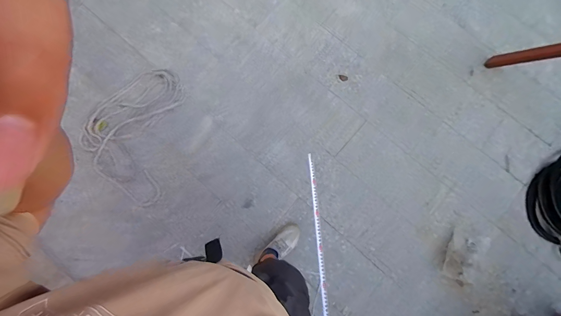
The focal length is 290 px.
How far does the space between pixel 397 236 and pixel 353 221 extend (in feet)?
0.760

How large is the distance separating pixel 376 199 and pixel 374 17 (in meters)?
1.108

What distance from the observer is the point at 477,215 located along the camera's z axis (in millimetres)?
1561

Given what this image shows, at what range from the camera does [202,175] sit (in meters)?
1.608

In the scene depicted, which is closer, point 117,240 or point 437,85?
point 117,240

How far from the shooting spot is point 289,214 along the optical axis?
5.116 feet

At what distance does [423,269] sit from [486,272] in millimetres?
304

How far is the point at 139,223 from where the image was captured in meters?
1.545

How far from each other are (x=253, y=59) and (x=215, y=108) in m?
0.372

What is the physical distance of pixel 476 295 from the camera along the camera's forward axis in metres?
1.439

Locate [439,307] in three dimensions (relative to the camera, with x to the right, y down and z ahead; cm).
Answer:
(78.4, 73.8, 144.9)

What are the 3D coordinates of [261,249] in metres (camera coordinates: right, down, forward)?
(-0.099, 0.475, 1.527)

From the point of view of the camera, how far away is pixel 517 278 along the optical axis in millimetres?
1504

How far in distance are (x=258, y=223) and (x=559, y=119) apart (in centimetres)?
186.5

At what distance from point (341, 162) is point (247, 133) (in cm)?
54.1

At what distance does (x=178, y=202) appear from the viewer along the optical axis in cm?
157.5

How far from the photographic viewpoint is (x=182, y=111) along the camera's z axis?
5.434 feet

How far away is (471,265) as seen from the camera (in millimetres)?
1402

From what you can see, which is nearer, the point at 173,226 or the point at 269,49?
the point at 173,226

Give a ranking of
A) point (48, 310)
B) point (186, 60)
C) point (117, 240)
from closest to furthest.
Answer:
1. point (48, 310)
2. point (117, 240)
3. point (186, 60)

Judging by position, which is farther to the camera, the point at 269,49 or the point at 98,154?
the point at 269,49

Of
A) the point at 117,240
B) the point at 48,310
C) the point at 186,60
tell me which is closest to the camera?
the point at 48,310

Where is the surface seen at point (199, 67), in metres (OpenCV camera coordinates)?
(-0.470, -0.527, 1.706)
